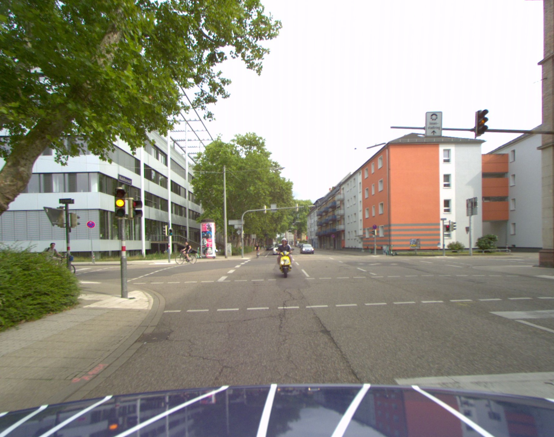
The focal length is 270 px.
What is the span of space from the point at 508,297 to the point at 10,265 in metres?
11.4

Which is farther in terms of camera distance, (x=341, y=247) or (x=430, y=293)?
(x=341, y=247)

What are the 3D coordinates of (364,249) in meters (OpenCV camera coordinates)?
(12.99, 4.76, 40.66)

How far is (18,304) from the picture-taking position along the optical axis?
488cm

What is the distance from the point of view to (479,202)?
100 feet

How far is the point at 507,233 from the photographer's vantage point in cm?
3230

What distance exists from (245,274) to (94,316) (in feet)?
26.8

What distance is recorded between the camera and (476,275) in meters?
12.1

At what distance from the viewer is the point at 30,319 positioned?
506 centimetres

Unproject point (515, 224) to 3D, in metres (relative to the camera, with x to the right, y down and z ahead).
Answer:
(27.13, 0.78, 31.56)

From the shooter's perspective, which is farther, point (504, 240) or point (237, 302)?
point (504, 240)

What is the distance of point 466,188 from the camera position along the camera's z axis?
30.7m

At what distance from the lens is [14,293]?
4805 mm

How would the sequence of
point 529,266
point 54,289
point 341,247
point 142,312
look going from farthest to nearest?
point 341,247 > point 529,266 > point 142,312 > point 54,289

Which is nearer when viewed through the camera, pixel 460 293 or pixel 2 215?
pixel 2 215

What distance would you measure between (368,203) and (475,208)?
13563 millimetres

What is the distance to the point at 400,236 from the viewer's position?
3016 cm

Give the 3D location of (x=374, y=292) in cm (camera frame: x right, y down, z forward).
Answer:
(304, 232, 838)

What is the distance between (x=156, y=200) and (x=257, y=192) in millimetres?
15406

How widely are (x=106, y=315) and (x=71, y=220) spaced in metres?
7.07

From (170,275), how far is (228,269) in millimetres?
3583

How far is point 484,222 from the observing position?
36.5m

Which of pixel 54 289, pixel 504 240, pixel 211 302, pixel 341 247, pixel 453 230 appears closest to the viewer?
pixel 54 289
